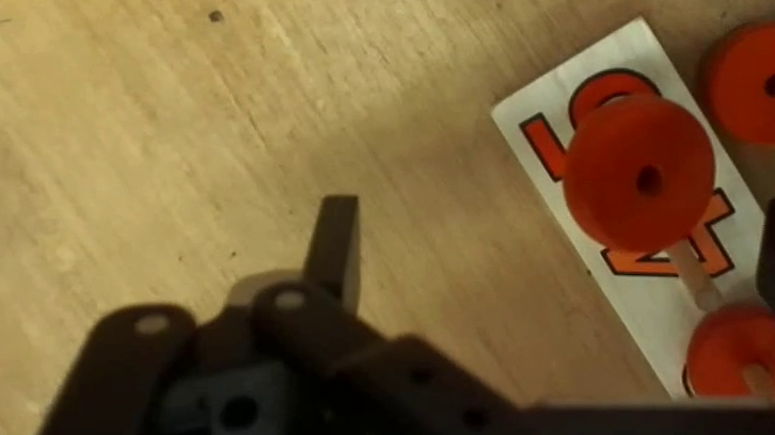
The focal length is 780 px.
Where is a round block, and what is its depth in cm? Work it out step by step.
Position in the image: (771, 69)
Opposite edges: (771, 22), (771, 144)
Size in the image = 144 - 22 = 122 px
Real size ~ 3.6 cm
Depth = focal length * real size / size in the image = 780 * 3.6 / 122 = 23.0 cm
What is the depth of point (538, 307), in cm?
26.1
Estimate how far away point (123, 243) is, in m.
0.279
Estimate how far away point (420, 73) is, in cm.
25.3
